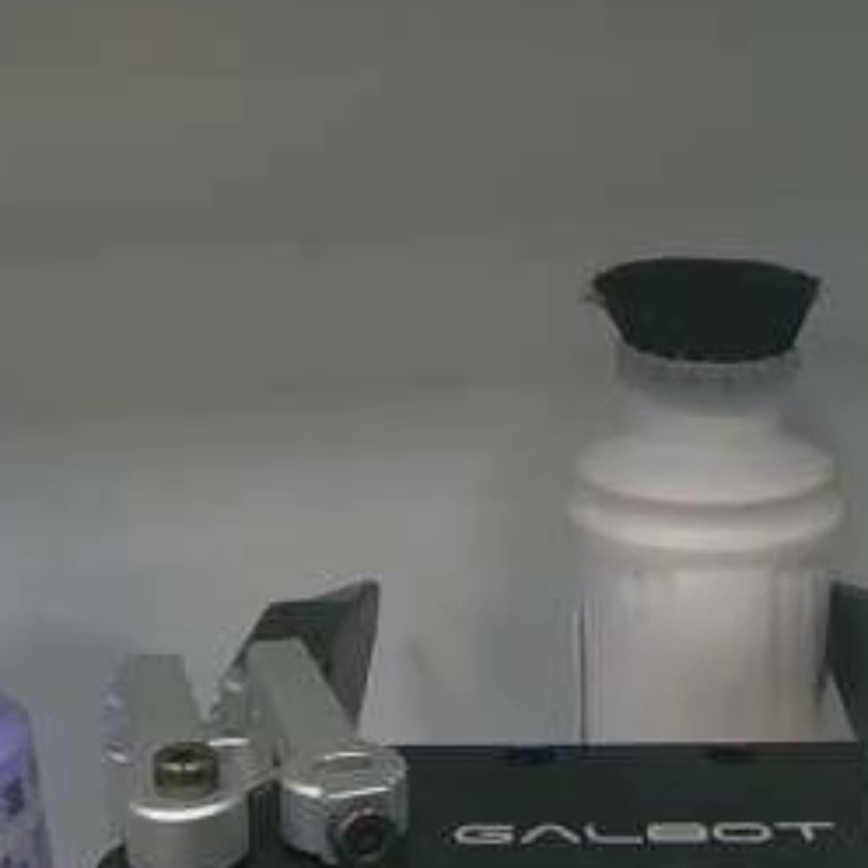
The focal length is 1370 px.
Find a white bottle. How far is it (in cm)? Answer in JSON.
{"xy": [705, 509], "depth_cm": 18.4}
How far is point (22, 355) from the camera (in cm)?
22.6
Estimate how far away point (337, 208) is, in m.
0.224
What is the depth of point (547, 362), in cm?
22.9
